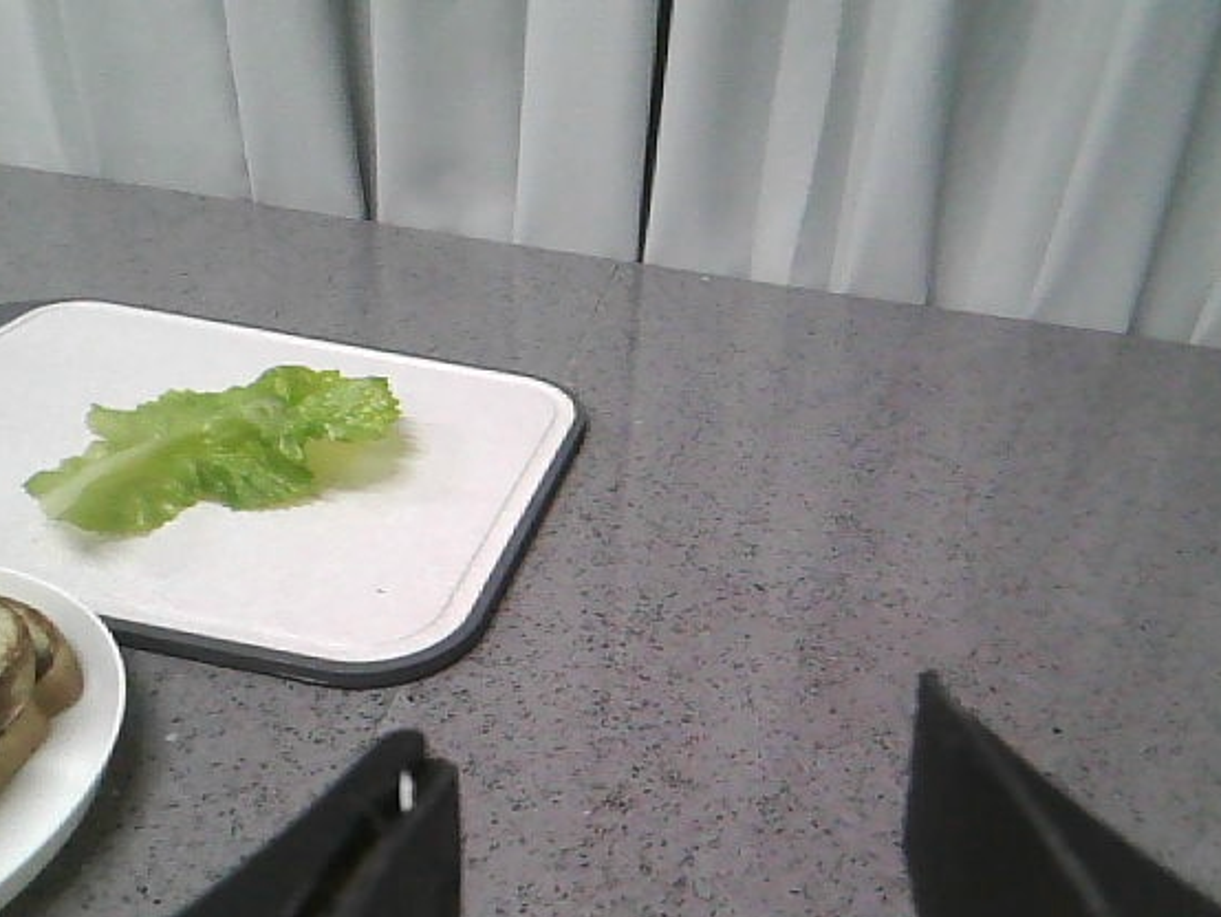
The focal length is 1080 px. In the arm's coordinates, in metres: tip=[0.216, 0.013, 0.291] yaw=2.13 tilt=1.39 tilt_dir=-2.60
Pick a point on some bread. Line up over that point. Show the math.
Bread: pixel (18, 671)
Where the gripper would land: below the image
Gap right in the image ≈ -0.186 m
Gap up in the image ≈ 0.172 m
Image right, in the arm's axes = (cos(yaw), sin(yaw)) = (cos(2.13), sin(2.13)) = (-0.531, 0.848)
Image up, in the arm's axes = (-sin(yaw), cos(yaw)) = (-0.848, -0.531)
Move = gap right × image right + gap up × image up = -0.186 × (-0.531, 0.848) + 0.172 × (-0.848, -0.531) = (-0.047, -0.249) m
New position = tip + move = (0.216, 0.013) + (-0.047, -0.249) = (0.169, -0.236) m
Distance to move = √((-0.047)² + (-0.249)²) = 0.253 m
Lined up before moving (within 0.02 m)? 0.253 ≥ 0.02, so no
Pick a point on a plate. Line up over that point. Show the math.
Plate: pixel (14, 838)
Where the gripper would land: below the image
Gap right in the image ≈ -0.174 m
Gap up in the image ≈ 0.131 m
Image right, in the arm's axes = (cos(yaw), sin(yaw)) = (cos(2.13), sin(2.13)) = (-0.531, 0.848)
Image up, in the arm's axes = (-sin(yaw), cos(yaw)) = (-0.848, -0.531)
Move = gap right × image right + gap up × image up = -0.174 × (-0.531, 0.848) + 0.131 × (-0.848, -0.531) = (-0.019, -0.217) m
New position = tip + move = (0.216, 0.013) + (-0.019, -0.217) = (0.197, -0.204) m
Distance to move = √((-0.019)² + (-0.217)²) = 0.218 m
Lined up before moving (within 0.02 m)? 0.218 ≥ 0.02, so no
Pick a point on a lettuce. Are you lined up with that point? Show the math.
Lettuce: pixel (230, 446)
Where the gripper would land: below the image
Gap right in the image ≈ -0.180 m
Gap up in the image ≈ 0.333 m
Image right, in the arm's axes = (cos(yaw), sin(yaw)) = (cos(2.13), sin(2.13)) = (-0.531, 0.848)
Image up, in the arm's axes = (-sin(yaw), cos(yaw)) = (-0.848, -0.531)
Move = gap right × image right + gap up × image up = -0.180 × (-0.531, 0.848) + 0.333 × (-0.848, -0.531) = (-0.187, -0.329) m
New position = tip + move = (0.216, 0.013) + (-0.187, -0.329) = (0.029, -0.316) m
Distance to move = √((-0.187)² + (-0.329)²) = 0.378 m
Lined up (within 0.02 m)? 0.378 ≥ 0.02, so no
